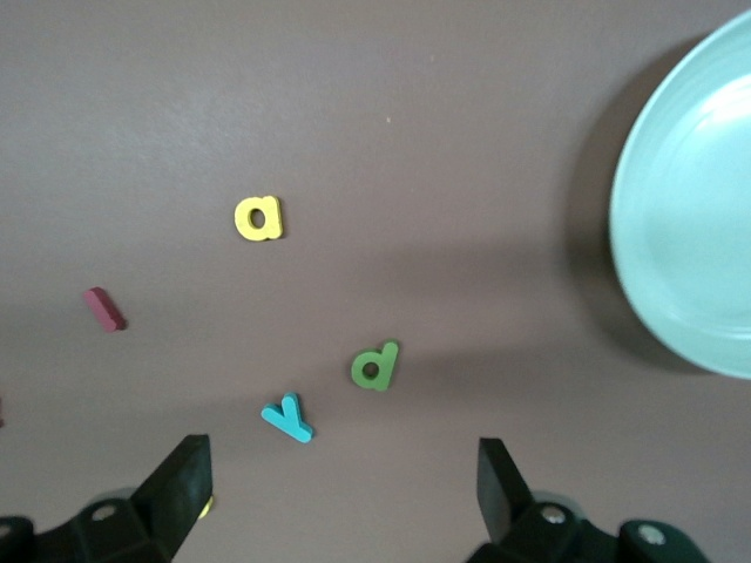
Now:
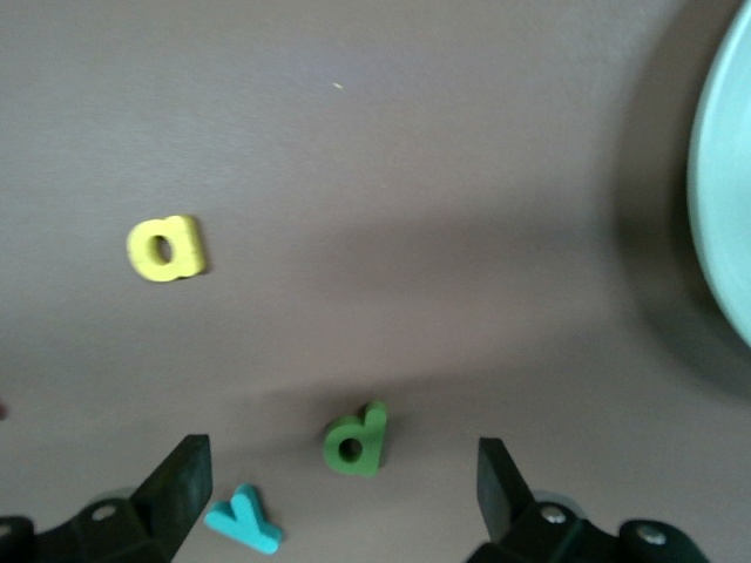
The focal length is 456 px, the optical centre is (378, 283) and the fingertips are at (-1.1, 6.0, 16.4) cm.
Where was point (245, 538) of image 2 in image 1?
[289, 430]
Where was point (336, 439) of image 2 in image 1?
[361, 361]
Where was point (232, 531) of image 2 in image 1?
[280, 424]
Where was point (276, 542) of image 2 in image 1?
[309, 435]
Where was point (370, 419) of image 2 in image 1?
[386, 350]
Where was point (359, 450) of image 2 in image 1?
[377, 371]
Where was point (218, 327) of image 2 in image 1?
[287, 276]
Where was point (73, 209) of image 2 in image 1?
[199, 182]
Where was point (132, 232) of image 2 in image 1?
[239, 205]
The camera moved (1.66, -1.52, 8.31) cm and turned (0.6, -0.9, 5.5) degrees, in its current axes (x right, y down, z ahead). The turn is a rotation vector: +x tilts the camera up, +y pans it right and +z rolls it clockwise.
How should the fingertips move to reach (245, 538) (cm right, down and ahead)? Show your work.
In image 1: (289, 430)
Lens distortion: small
Without the rotation = (289, 430) rotated by (-0.6, 0.9, -5.5) degrees = (311, 442)
Parallax in y = 442 - 538 = -96 px
Pixels from centre = 442 - 283 = 159 px
Depth = (focal length · move down - pixels from centre · move ahead) / parallax = (456 · (-1.52) - 159 · 8.31) / (-96) = (-693.12 - 1321.29) / (-96) = -2014.41 / (-96) = 21.0 cm
Right of the camera ≈ -6.2 cm
Down from the camera ≈ 12.0 cm
Offset = (right, down, depth) - fingertips = (-6.2, 12.0, 21.0) - (-1.1, 6.0, 16.4) = (-5.1, 6.0, 4.6) cm
If I closed now, would that point be between the fingertips? no
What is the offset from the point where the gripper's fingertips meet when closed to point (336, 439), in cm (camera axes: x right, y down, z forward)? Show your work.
In image 1: (361, 361)
Lens distortion: small
Without the rotation = (361, 361) rotated by (-0.6, 0.9, -5.5) degrees = (376, 367)
Parallax in y = 367 - 439 = -72 px
Pixels from centre = 367 - 283 = 84 px
Depth = (focal length · move down - pixels from centre · move ahead) / parallax = (456 · (-1.52) - 84 · 8.31) / (-72) = (-693.12 - 698.04) / (-72) = -1391.16 / (-72) = 19.3 cm
Right of the camera = (x - centre x) · depth / focal length = (336 - 378) · 19.3 / 456 = -1.8 cm
Down from the camera = (y - centre y) · depth / focal length = (439 - 283) · 19.3 / 456 = 6.6 cm
Offset = (right, down, depth) - fingertips = (-1.8, 6.6, 19.3) - (-1.1, 6.0, 16.4) = (-0.7, 0.6, 2.9) cm
If I closed now, would that point be between the fingertips? no
